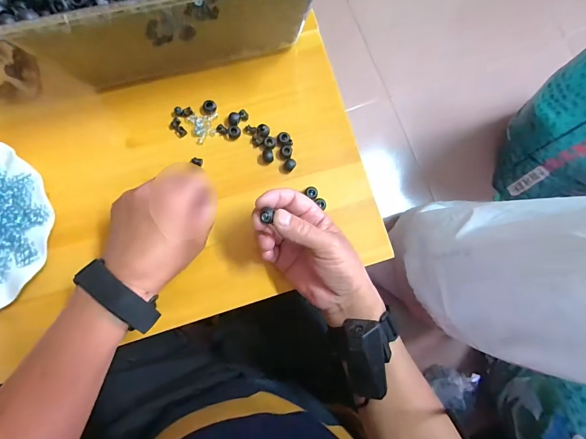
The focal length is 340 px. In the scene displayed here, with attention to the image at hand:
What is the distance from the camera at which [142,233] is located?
292mm

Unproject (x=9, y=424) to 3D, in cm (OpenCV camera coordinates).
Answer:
(-20.3, 14.6, 24.8)

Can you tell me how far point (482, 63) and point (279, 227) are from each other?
3.384ft

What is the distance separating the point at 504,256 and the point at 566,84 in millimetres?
477

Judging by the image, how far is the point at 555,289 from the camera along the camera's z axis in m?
0.355

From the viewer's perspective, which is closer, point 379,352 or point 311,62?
point 379,352

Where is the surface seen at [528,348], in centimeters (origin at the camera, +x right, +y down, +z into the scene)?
(30.2, 16.5, 43.6)

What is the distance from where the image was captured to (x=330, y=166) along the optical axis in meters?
0.405

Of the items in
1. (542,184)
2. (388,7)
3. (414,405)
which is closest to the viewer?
(414,405)

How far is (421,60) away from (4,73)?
3.880ft

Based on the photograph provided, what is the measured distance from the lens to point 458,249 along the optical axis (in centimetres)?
50.1

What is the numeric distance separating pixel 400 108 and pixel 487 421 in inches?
38.84

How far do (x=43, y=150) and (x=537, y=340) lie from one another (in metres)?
0.621

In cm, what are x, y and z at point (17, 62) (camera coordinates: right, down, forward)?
(-31.1, -17.8, 37.4)

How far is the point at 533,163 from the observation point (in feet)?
2.645

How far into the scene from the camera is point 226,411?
36.5 cm

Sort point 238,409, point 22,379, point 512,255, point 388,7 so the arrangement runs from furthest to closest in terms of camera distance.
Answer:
point 388,7
point 512,255
point 238,409
point 22,379

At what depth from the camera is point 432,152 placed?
3.831 ft

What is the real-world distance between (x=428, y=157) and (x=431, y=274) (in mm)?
718

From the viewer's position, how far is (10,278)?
0.351 meters

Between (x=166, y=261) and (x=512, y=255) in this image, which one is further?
(x=512, y=255)

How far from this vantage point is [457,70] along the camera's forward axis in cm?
106.3

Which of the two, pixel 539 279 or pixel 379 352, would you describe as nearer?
pixel 379 352
